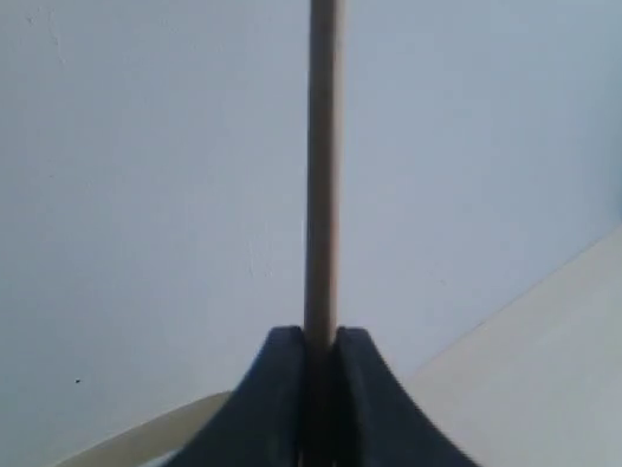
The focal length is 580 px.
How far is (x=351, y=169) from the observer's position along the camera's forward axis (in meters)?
0.405

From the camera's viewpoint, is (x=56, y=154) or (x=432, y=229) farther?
(x=432, y=229)

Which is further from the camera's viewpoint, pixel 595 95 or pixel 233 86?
pixel 595 95

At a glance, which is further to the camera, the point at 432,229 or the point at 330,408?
the point at 432,229

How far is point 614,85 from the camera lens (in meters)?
0.592

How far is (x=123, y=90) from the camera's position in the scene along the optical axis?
0.945ft

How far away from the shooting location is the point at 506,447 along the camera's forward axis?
454mm

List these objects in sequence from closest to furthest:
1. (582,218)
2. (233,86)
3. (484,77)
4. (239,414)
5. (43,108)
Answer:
(239,414) → (43,108) → (233,86) → (484,77) → (582,218)

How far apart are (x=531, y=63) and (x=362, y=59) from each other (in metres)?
0.195

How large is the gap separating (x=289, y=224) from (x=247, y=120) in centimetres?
8.0

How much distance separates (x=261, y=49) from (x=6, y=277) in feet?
0.582

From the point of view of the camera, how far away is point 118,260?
1.050 ft

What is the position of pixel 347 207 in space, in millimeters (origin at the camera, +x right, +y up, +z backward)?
(26, 19, -416)

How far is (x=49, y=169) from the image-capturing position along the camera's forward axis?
280 mm

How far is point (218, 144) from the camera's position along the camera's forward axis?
1.090ft

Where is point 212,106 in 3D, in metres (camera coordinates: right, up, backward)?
(-0.055, 0.070, -0.321)

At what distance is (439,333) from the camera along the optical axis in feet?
1.789

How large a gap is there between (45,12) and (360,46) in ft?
0.616

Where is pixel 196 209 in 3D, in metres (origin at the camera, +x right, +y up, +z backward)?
(-0.066, 0.014, -0.339)

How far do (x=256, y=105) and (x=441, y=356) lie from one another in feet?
1.046

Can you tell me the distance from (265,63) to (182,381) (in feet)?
0.672

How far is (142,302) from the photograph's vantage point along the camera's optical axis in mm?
338

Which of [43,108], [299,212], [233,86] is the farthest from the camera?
[299,212]
